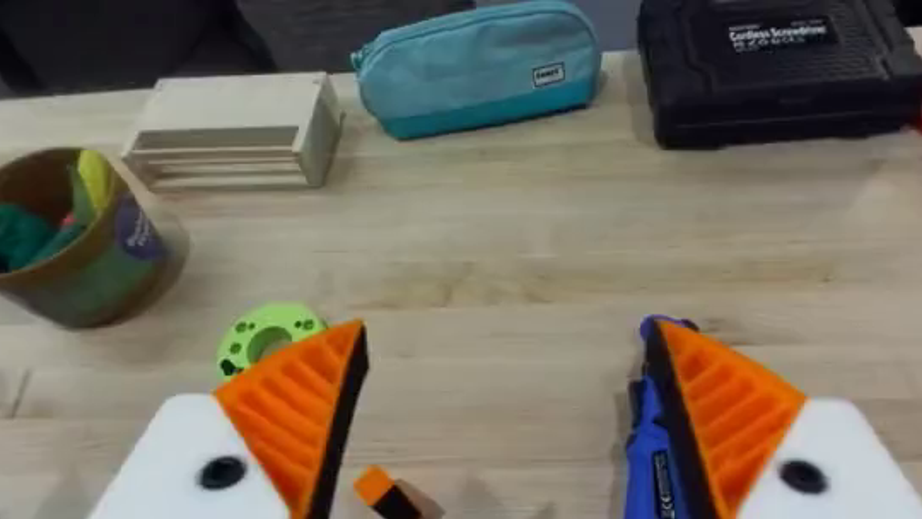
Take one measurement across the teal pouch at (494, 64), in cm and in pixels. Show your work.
True span ≈ 23.1 cm
Endpoints: (361, 91), (596, 44)
Apparent span = √((596 - 361)² + (91 - 44)²) = 240 px
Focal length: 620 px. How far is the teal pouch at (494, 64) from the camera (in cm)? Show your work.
Distance = focal length · true span / apparent span = 620 · 23.1 / 240 = 59.7 cm
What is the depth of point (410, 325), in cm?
52.3
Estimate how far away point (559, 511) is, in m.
0.431
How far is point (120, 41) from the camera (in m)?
1.095
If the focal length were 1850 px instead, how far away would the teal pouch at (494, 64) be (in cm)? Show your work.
Distance = focal length · true span / apparent span = 1850 · 23.1 / 240 = 178.1 cm
